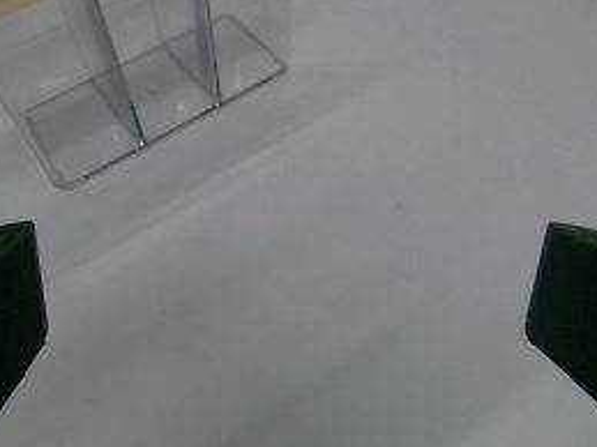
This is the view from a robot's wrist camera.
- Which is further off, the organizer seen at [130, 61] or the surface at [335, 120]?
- The surface at [335, 120], it's more distant.
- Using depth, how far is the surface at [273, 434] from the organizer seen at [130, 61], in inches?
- 6.1 inches
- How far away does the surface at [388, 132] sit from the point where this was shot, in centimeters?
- It's 23.5 centimeters away.
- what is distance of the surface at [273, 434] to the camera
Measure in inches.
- The depth is 6.5 inches.
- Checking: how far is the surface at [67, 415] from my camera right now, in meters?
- Estimated at 0.165 meters.
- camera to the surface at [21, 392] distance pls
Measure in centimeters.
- 16.8 centimeters or so.
